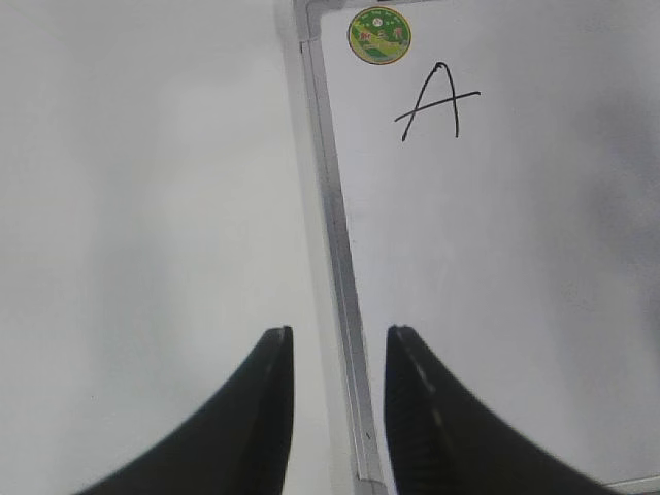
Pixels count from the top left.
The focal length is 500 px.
The depth at point 338,312 is 40.9 centimeters.
The depth at point 463,430 is 7.6 centimeters.
The depth at point 211,249 is 42.0 centimeters.
